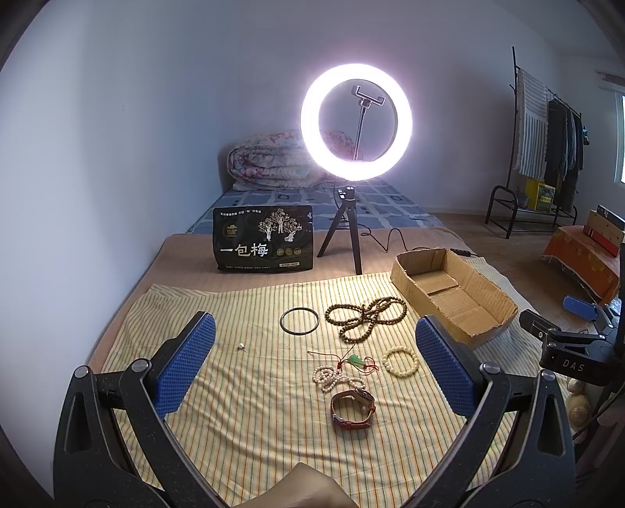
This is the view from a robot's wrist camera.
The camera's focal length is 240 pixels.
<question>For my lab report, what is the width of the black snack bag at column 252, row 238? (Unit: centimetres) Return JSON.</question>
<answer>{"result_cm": 15.3}</answer>
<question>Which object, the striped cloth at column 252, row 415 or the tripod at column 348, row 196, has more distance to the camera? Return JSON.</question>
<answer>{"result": "tripod"}</answer>
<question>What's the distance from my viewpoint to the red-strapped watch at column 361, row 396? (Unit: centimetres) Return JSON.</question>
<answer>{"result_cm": 27.0}</answer>
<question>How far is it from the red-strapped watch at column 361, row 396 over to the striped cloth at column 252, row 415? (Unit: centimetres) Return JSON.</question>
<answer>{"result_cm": 14.8}</answer>
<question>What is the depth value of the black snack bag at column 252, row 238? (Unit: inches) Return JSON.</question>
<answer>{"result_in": 21.4}</answer>
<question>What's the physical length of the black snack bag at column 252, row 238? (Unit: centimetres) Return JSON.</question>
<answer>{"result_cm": 23.5}</answer>
